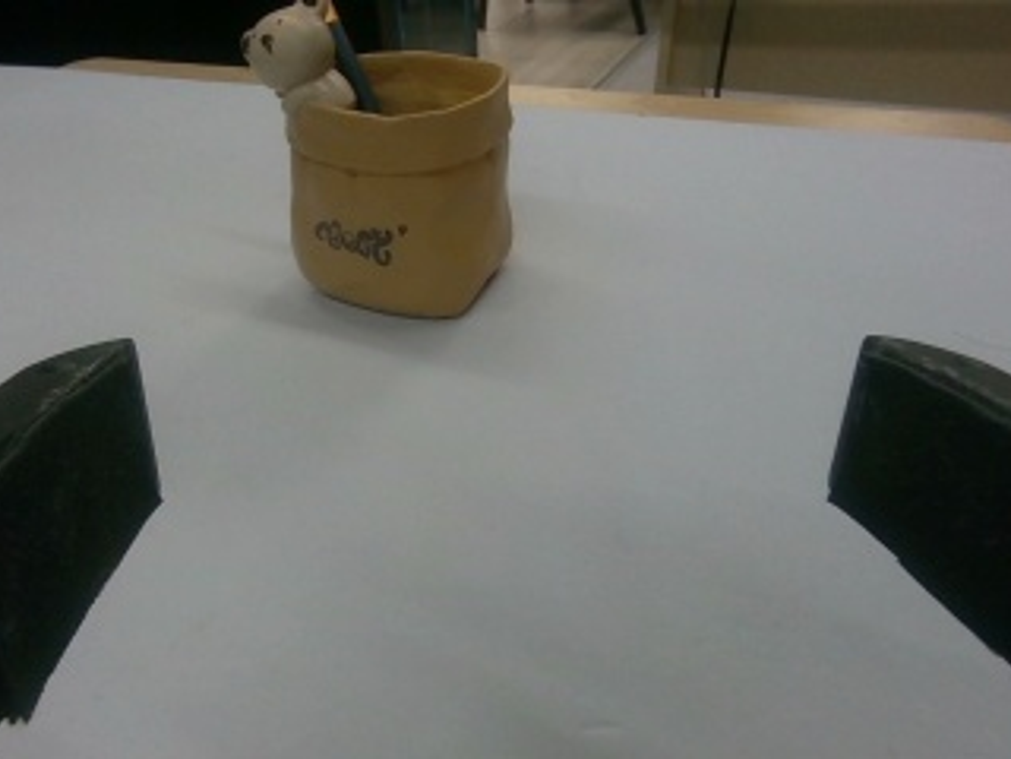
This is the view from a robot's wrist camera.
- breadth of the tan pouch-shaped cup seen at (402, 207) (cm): 7.5
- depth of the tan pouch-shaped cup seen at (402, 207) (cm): 22.8
